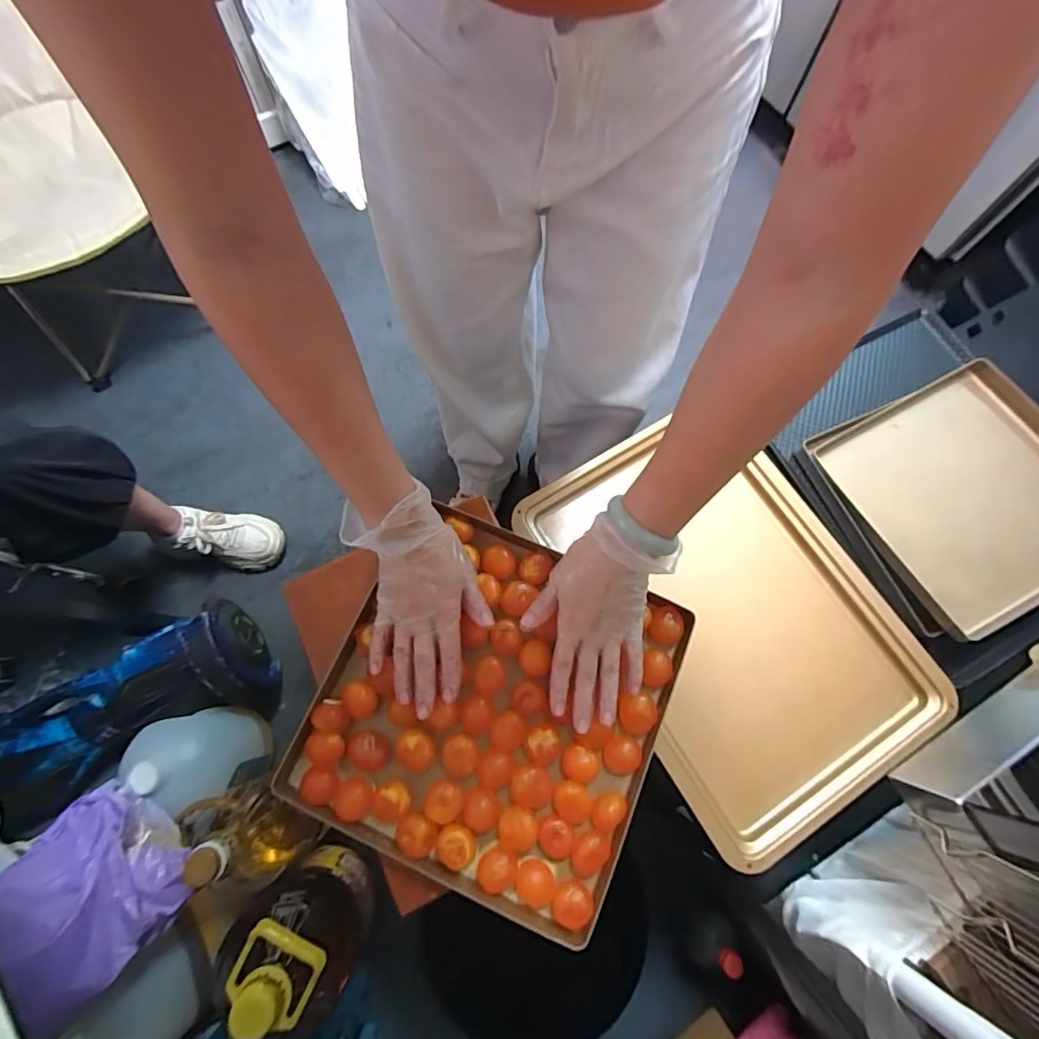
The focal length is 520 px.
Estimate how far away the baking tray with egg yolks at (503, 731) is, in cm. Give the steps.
Edge pixels: (552, 550), (407, 870)
Real span ≈ 31.1 cm
Span in pixels = sqrt((552 - 407)^2 + (870 - 550)^2) = 351 px
Depth = focal length * real span / span in pixels = 520 * 31.1 / 351 = 46.1 cm
